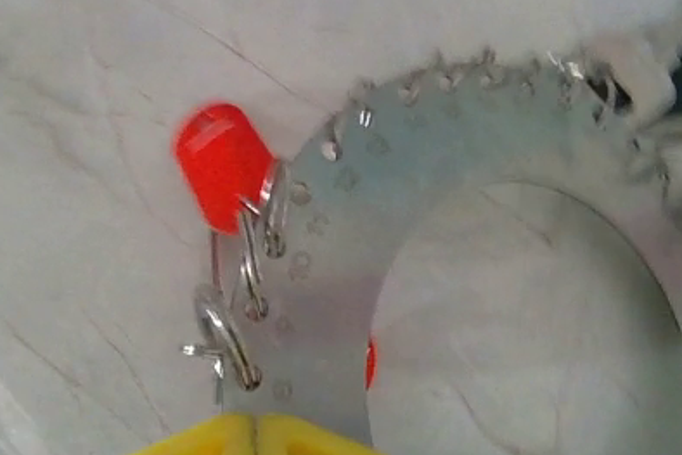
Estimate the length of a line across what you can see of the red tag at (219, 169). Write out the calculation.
Actual size ~ 2.2 cm
Opposite edges: (190, 184), (265, 147)
Size in the image = sqrt((265 - 190)**2 + (184 - 147)**2) = 84 px
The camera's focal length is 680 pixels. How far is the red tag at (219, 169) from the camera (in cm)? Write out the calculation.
Depth = focal length * actual size / size in the image = 680 * 2.2 / 84 = 17.8 cm
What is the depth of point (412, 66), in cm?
18.5
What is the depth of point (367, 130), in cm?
12.9
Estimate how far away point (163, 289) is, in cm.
18.4
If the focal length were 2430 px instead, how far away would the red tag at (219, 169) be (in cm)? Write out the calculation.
Depth = focal length * actual size / size in the image = 2430 * 2.2 / 84 = 63.6 cm
